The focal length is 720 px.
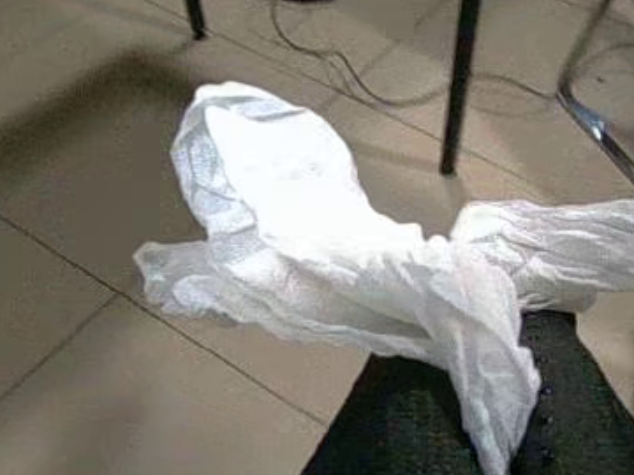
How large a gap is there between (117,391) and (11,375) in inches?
5.48

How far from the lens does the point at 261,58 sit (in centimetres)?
134.5

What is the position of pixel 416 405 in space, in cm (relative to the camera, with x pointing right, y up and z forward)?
(0.9, -1.5, 6.2)

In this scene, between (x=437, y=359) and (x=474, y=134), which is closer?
(x=437, y=359)

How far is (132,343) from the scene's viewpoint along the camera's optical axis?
991 millimetres

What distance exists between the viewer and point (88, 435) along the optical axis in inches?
36.10

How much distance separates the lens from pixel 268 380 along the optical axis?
943mm

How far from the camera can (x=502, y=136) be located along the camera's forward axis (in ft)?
3.97

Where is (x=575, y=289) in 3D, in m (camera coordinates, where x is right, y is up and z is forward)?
(0.030, -0.006, 0.079)

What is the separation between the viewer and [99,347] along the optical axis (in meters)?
0.99

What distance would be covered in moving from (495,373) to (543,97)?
51.05 inches

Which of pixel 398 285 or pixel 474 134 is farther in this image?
pixel 474 134

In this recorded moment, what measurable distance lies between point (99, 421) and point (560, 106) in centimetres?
90.6

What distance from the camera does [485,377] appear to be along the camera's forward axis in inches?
2.44

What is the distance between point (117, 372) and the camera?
967mm

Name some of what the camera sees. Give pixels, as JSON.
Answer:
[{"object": "crumpled white tissue", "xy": [361, 254]}]

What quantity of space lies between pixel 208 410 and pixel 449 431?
0.90 metres
